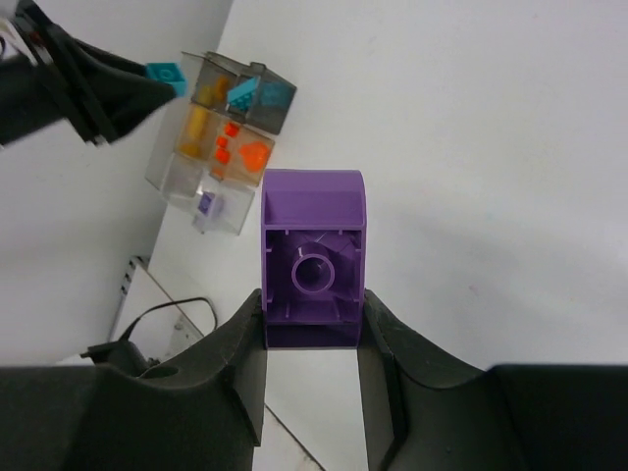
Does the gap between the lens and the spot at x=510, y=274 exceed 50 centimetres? no
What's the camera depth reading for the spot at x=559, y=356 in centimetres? 30.4 centimetres
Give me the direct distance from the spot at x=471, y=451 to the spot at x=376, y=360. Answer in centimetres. 4.6 centimetres
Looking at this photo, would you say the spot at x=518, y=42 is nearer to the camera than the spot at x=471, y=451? no
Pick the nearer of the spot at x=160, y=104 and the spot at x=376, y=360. the spot at x=376, y=360
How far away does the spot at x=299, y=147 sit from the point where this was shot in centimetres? 52.3 centimetres
